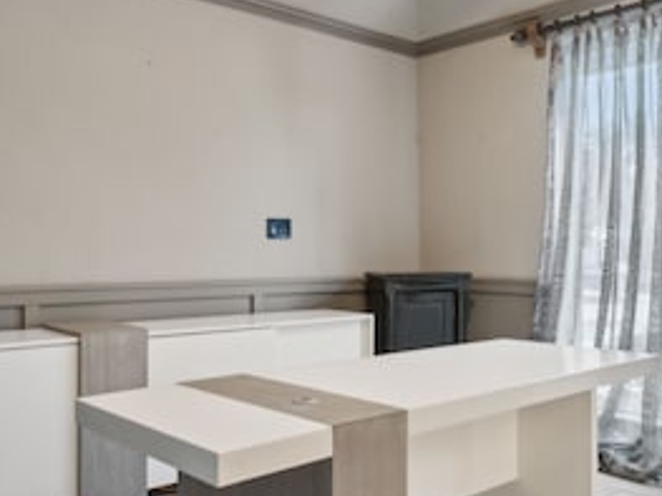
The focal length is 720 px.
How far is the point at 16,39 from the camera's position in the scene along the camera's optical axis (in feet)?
11.4

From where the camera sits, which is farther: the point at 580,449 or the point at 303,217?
the point at 303,217

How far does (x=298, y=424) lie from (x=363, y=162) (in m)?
3.20

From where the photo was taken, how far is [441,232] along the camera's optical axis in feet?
15.9

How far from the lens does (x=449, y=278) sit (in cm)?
440

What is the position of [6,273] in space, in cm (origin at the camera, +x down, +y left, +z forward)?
(12, 145, 346)

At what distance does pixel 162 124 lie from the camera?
3914 mm

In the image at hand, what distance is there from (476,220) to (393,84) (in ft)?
3.64

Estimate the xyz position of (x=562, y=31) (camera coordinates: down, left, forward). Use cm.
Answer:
(-124, -134, 402)

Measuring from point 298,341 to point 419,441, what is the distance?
153 cm

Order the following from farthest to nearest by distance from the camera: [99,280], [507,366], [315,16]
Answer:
1. [315,16]
2. [99,280]
3. [507,366]

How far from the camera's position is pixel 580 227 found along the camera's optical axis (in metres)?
3.90

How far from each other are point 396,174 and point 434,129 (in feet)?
1.33

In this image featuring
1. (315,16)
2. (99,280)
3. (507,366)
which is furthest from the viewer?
(315,16)

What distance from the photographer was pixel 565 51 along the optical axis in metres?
4.01

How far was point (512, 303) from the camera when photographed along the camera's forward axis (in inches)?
172

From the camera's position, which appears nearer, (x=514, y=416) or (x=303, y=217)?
(x=514, y=416)

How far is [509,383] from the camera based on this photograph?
2.14 meters

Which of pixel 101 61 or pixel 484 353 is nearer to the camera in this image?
pixel 484 353

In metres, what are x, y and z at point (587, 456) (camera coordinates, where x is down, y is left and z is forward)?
(0.76, -0.93, 2.50)

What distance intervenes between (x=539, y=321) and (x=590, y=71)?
4.69 feet

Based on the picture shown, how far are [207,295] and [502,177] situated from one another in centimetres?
192

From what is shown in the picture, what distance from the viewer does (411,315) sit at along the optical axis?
14.1 ft
